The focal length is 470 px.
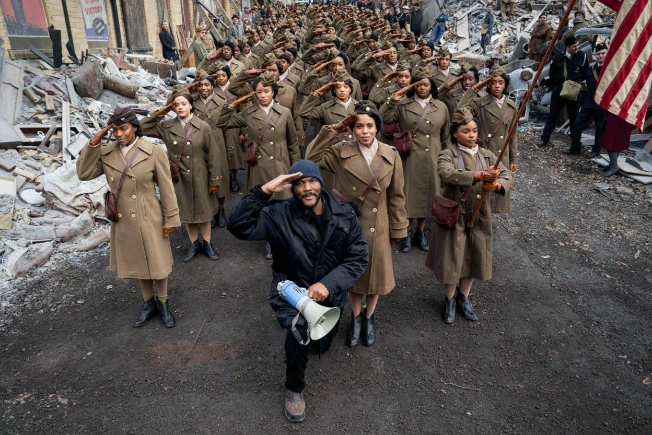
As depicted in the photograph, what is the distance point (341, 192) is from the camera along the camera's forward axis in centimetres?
422

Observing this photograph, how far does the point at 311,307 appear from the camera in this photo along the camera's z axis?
2.98 meters

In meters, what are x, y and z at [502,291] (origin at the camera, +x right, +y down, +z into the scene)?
(2.03, 0.85, 5.42)

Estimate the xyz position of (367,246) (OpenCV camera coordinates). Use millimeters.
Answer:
(307, 212, 3484)

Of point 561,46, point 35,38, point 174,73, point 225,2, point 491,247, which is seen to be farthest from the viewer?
point 225,2

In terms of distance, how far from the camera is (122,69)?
1462 cm

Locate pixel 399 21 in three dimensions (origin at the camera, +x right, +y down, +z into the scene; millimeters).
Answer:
(4072, -10897, 26172)

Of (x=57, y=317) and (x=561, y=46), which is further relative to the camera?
(x=561, y=46)

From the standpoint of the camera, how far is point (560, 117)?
1150 cm

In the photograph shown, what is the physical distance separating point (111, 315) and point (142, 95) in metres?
8.83

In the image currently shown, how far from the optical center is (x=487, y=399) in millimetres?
3822

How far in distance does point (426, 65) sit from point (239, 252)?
447 cm

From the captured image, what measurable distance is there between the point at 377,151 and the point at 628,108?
1.85 m

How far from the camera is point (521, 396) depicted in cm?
384

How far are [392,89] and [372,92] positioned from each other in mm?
445

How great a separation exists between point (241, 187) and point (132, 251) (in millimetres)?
4507

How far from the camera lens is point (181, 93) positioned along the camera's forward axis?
5680mm

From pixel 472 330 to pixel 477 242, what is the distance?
931 millimetres

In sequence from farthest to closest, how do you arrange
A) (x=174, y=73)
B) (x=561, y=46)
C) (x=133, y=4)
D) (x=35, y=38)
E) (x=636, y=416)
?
(x=133, y=4) → (x=174, y=73) → (x=35, y=38) → (x=561, y=46) → (x=636, y=416)

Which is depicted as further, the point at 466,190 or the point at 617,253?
the point at 617,253

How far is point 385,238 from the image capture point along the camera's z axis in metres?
4.20

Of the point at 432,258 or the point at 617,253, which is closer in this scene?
the point at 432,258

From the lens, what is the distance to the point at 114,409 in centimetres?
375
